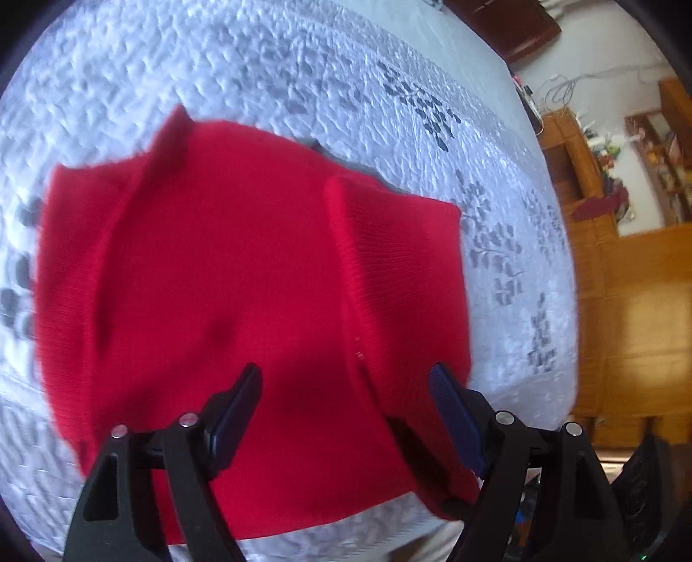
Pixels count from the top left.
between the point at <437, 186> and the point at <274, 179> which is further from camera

The point at <437, 186> is the farther one.

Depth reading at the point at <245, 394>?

About 9.2 cm from the camera.

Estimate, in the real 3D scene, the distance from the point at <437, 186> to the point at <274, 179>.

Straight line: 22.5 cm.

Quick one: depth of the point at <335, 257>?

It's roughly 17.3 cm from the lens.

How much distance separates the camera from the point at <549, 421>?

About 44.5 cm from the camera.

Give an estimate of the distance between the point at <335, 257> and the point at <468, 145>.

I'd say 38.7 cm.

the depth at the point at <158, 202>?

About 11.3 cm from the camera.

